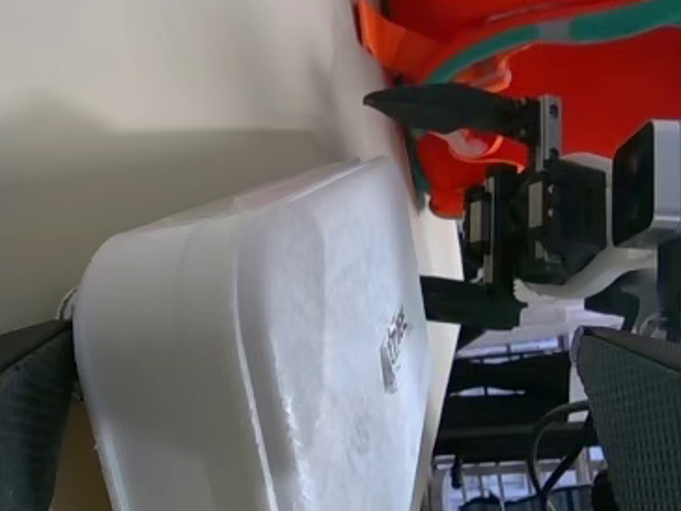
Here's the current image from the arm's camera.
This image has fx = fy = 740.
Tell me the distance between the camera and the box at (254, 426). Measure in cm. Just the number. -> 8.2
distance from camera to the surface at (69, 349)? Measure in cm. Just the number. -> 8.6
So how far away from us is the surface at (174, 362) in this picture? Measure in cm. Just the number. -> 8.2
I'd like the distance from the camera to the surface at (305, 245). Measure in cm. Just the number. -> 10.6
